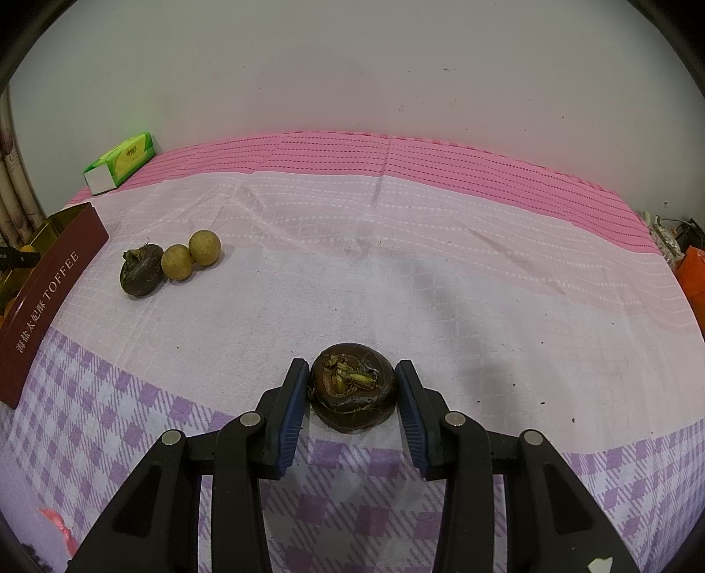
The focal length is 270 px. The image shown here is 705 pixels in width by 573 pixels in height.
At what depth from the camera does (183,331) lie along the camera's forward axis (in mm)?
140

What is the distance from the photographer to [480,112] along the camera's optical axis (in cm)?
28.9

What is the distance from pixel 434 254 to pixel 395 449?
0.129m

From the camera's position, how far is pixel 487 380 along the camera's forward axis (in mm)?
121

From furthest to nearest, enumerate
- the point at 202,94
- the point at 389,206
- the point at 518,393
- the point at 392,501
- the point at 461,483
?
1. the point at 202,94
2. the point at 389,206
3. the point at 518,393
4. the point at 392,501
5. the point at 461,483

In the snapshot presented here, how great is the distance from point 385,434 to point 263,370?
6.6 centimetres

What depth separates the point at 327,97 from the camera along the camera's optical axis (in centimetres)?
31.3

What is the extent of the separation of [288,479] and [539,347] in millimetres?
152

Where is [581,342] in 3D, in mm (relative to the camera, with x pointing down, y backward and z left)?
(29, -132, -155)

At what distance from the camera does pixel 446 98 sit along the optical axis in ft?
0.941

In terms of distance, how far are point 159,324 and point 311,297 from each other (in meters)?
0.103

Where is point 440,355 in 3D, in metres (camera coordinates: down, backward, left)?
(0.028, -0.132, -0.046)

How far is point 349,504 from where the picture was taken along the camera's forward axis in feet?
0.287

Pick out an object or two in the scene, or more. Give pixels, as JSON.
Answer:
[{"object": "dark brown water chestnut", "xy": [351, 392]}]

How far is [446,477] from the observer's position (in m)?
0.066

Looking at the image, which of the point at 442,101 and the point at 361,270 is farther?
the point at 442,101

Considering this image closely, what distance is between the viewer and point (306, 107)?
32.7 cm

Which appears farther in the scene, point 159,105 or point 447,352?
point 159,105
